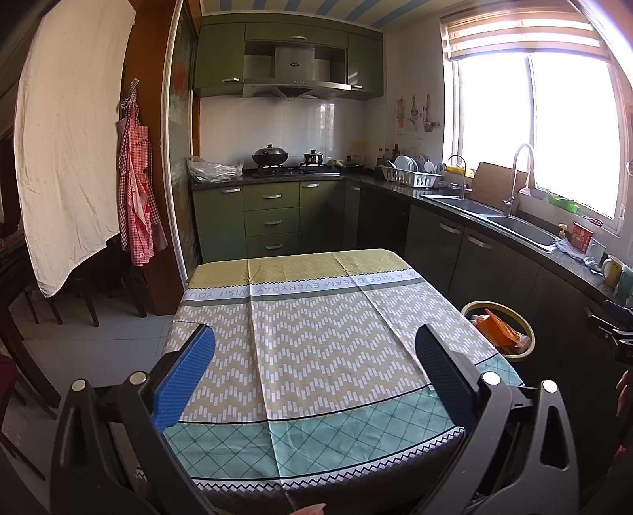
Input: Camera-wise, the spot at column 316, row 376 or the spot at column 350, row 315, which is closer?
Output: the spot at column 316, row 376
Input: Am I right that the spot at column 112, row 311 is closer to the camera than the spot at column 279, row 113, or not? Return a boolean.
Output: true
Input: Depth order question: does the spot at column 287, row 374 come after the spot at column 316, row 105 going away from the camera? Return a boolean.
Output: false
